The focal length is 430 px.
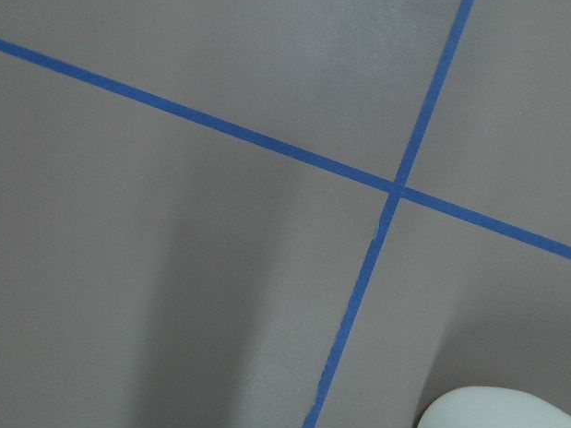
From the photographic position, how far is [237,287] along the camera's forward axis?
367mm

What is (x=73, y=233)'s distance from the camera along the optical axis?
371 mm

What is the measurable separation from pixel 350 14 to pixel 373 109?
8.4 centimetres

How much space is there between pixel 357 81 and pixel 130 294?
0.268m

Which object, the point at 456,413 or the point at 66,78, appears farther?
the point at 66,78

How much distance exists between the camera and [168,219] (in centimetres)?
36.9

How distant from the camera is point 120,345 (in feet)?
1.213

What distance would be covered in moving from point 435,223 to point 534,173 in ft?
0.306

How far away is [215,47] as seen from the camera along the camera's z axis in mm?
368

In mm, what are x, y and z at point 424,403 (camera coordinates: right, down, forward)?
(118, 161, 363)

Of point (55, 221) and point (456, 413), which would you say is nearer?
point (456, 413)

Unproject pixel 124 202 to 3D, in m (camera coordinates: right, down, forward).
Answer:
(-0.140, -0.010, 0.369)

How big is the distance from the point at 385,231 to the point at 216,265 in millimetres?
148

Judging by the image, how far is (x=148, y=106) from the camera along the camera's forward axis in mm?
369

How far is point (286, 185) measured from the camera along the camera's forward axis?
14.42 inches

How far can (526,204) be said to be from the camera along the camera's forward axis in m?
0.361

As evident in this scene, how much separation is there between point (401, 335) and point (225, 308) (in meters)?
0.152

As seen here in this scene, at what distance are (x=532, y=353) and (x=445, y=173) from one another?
16.9 cm

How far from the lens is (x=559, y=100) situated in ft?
1.183

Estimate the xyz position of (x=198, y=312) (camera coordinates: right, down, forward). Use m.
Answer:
(-0.075, 0.085, 0.368)
